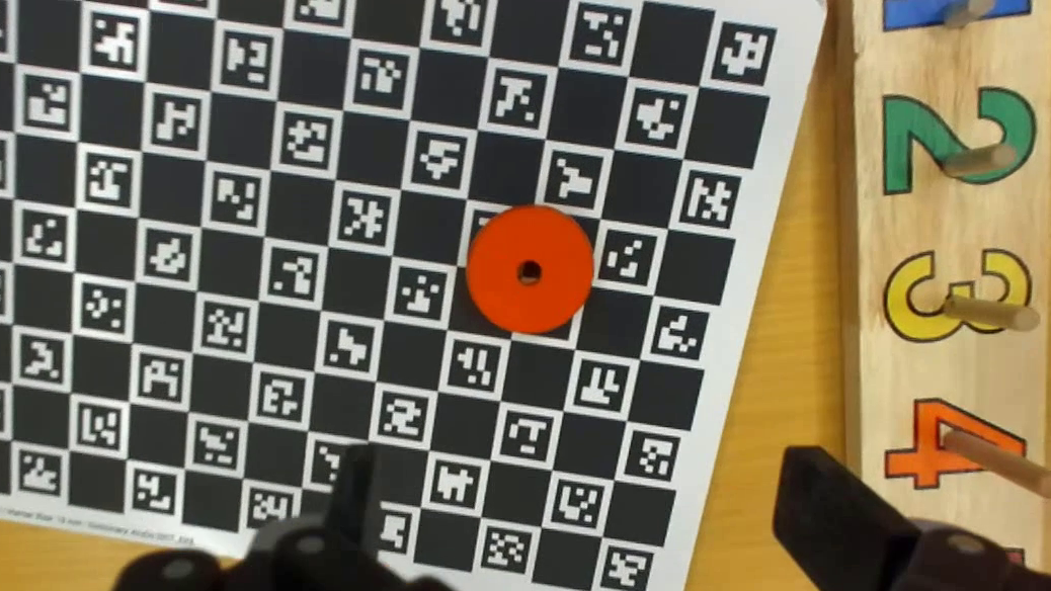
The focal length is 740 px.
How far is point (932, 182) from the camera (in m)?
0.21
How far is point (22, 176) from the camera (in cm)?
23.1
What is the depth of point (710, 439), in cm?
23.3
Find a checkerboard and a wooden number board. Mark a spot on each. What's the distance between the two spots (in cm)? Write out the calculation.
Checkerboard: at (247, 304), depth ≈ 23.5 cm
Wooden number board: at (949, 370), depth ≈ 22.4 cm
Offset in the image plane ≈ 21.5 cm
Depth offset = 23.5 − 22.4 = 1.1 cm
Straight-line distance = √(offset in the image plane² + depth offset²) = √(21.5² + 1.1²) = 21.5 cm
